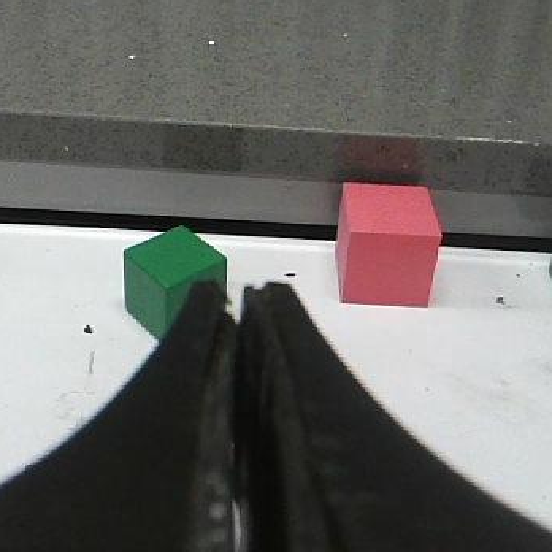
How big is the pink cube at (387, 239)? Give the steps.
Real size ≈ 8.0 cm
Edges: (384, 302), (391, 185)
Size in pixels = √((391 - 384)² + (302 - 185)²) = 117 px
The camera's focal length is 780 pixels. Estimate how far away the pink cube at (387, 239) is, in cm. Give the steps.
Distance = focal length × real size / size in pixels = 780 × 8.0 / 117 = 53.3 cm
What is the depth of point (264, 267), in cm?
55.6
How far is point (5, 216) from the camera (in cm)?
59.4
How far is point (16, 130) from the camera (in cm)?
55.2
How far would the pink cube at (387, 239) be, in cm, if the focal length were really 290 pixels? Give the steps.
Distance = focal length × real size / size in pixels = 290 × 8.0 / 117 = 19.8 cm
